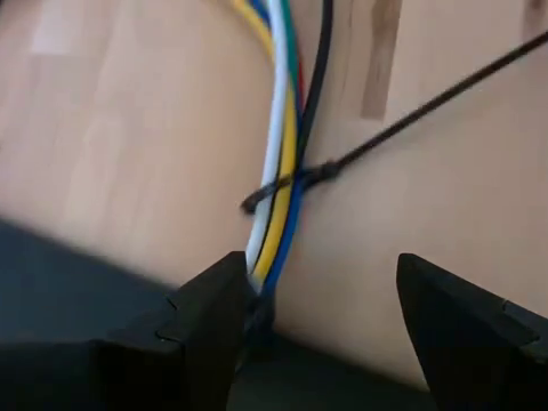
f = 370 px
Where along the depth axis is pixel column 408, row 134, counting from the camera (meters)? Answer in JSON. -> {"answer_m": 0.141}
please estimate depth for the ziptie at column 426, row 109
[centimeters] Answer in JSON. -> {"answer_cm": 13.8}
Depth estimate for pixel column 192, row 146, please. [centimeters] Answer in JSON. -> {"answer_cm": 16.0}
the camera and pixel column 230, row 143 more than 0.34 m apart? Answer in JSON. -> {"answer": false}
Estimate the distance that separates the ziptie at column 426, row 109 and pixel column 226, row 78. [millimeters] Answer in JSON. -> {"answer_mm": 85}
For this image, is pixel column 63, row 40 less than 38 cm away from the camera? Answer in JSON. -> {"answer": true}
